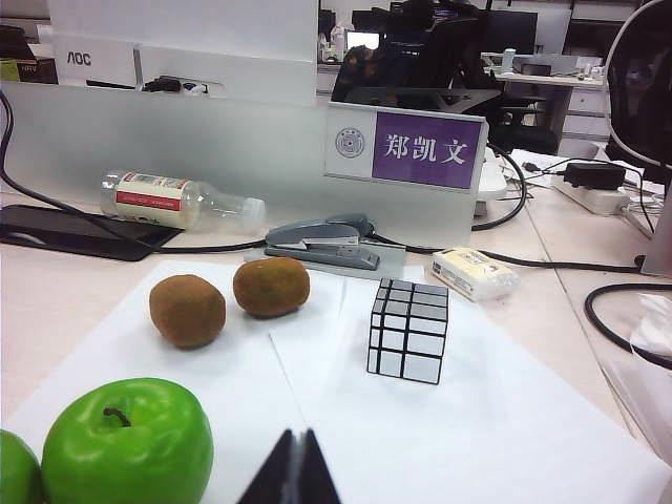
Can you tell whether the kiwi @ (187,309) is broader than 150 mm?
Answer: No
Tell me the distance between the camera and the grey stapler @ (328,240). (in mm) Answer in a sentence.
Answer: The grey stapler @ (328,240) has a depth from the camera of 549 mm.
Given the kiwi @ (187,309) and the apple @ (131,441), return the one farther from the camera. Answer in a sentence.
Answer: Given the kiwi @ (187,309) and the apple @ (131,441), the farther one from the lens is the kiwi.
